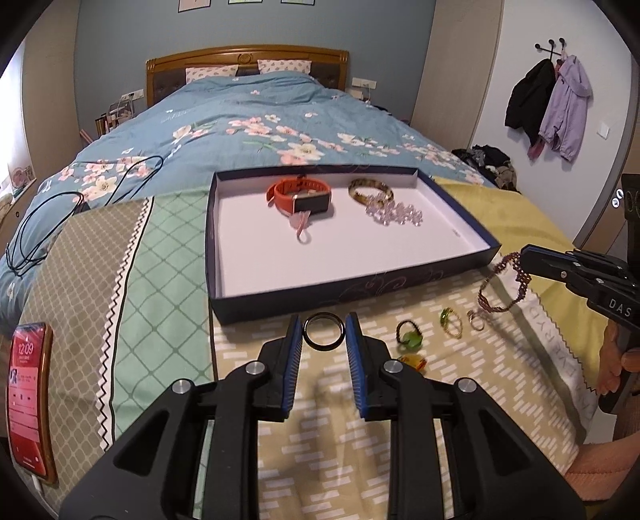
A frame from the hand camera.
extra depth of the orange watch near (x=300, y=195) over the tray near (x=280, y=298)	8.7 cm.
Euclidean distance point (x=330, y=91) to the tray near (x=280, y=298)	192.1 cm.
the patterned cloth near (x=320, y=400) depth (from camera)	13.4 cm.
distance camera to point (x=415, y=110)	222.1 cm.
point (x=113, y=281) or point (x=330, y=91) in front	Point (x=113, y=281).
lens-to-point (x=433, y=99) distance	191.1 cm.
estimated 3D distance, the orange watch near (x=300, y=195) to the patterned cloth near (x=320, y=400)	19.1 cm.
